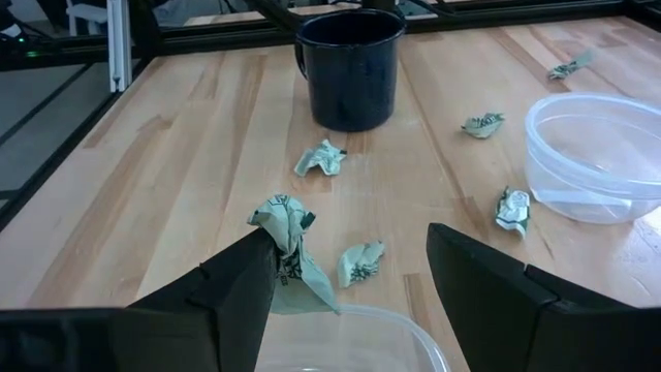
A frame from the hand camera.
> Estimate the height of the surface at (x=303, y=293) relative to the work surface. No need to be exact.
9 centimetres
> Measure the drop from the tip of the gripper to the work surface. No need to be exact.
11 centimetres
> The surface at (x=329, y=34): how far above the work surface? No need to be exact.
7 centimetres
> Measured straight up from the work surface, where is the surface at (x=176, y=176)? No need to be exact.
0 centimetres
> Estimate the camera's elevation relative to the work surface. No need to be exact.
20 centimetres
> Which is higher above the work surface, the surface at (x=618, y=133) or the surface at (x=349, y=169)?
the surface at (x=618, y=133)
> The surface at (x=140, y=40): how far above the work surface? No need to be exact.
3 centimetres
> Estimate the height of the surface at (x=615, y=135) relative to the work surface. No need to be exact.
2 centimetres
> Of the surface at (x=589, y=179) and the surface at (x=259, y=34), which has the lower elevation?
the surface at (x=259, y=34)
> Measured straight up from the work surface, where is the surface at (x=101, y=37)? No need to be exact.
3 centimetres
